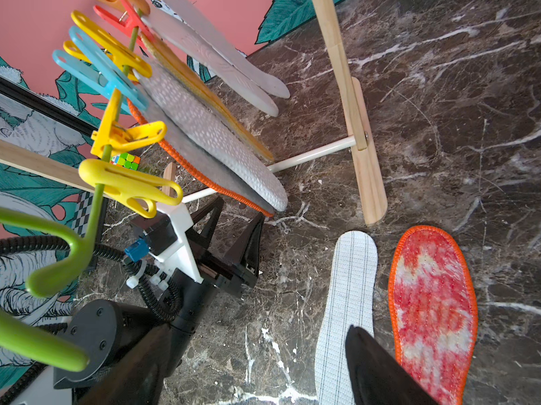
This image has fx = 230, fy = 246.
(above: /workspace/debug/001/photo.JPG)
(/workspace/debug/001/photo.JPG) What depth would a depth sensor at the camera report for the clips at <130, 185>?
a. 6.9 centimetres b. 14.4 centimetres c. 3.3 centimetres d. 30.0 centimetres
b
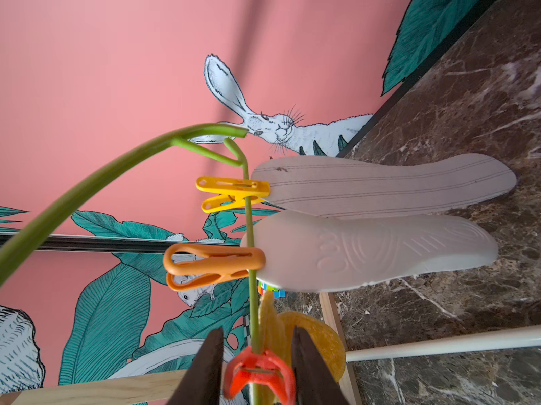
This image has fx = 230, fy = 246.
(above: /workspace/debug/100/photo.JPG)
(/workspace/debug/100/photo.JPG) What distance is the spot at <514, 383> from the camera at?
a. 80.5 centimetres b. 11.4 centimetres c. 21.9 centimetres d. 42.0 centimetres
c
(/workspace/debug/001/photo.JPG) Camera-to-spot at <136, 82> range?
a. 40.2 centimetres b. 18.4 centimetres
b
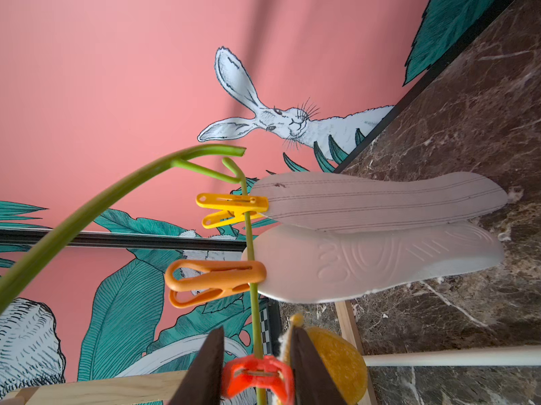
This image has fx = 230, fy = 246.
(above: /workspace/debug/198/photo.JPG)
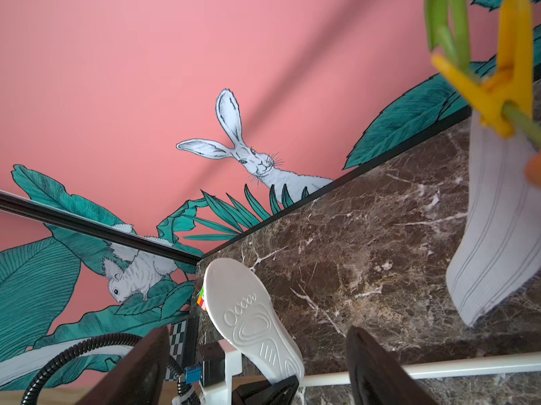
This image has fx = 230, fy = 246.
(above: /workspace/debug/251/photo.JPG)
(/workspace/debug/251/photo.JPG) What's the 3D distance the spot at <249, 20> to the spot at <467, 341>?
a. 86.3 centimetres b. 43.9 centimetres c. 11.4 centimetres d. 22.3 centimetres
b
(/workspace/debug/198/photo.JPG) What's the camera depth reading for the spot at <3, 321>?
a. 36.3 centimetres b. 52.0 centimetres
b
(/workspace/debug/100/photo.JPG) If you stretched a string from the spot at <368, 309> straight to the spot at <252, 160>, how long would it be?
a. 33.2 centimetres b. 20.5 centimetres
a
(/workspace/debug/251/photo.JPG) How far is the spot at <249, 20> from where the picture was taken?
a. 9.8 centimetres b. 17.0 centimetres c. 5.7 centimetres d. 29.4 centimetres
d
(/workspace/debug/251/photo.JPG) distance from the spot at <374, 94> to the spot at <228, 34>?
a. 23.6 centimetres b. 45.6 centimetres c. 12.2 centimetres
a
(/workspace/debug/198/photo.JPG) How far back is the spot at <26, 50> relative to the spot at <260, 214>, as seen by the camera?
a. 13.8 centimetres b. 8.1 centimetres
a
